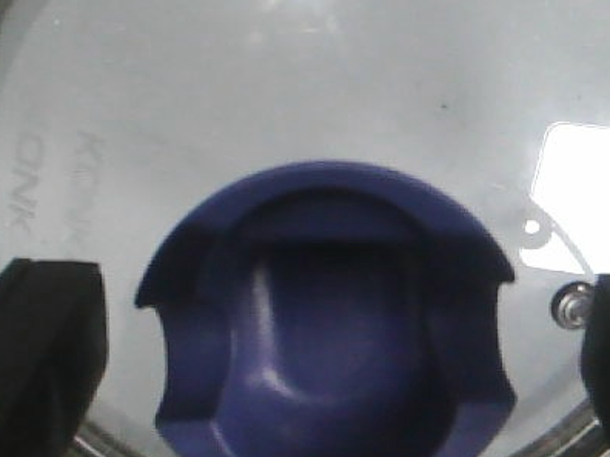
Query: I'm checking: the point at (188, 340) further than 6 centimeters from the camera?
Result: yes
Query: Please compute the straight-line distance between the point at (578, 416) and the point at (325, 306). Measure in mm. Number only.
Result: 96
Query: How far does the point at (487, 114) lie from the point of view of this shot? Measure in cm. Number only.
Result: 16.3
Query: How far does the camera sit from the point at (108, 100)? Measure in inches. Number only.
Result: 6.5
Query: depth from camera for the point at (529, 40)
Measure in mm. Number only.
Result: 156
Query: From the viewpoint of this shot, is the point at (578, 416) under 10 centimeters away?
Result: no
